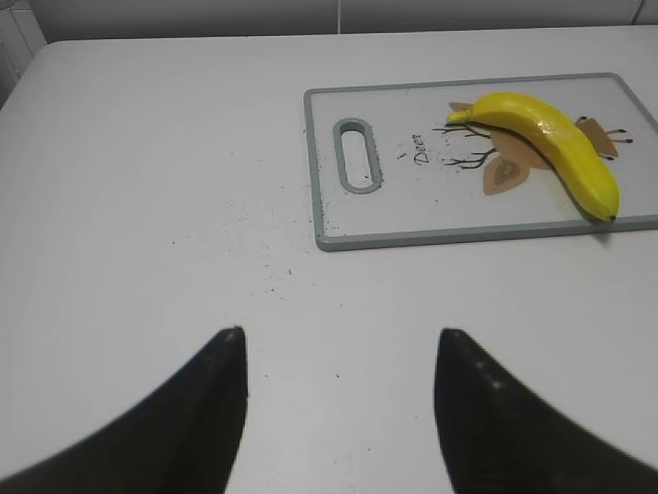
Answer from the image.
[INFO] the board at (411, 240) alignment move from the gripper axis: right: 6.5 cm; down: 8.6 cm
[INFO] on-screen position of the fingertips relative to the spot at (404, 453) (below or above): above
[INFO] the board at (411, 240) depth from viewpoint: 43.5 cm
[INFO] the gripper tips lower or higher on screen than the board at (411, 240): lower
